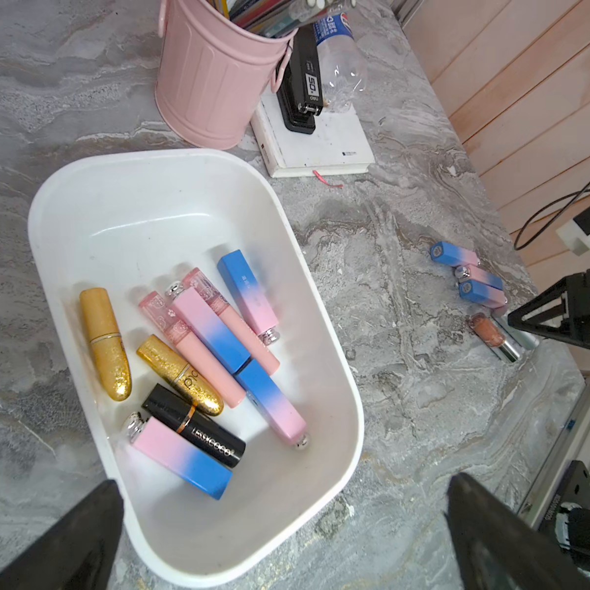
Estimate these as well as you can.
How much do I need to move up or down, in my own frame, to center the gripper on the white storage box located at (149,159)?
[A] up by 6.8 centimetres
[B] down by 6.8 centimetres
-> [A]
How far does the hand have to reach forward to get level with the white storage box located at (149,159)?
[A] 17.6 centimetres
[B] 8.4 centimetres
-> [A]
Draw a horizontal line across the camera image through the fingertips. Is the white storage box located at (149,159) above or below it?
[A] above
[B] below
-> [A]
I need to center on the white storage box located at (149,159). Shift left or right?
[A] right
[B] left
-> [B]
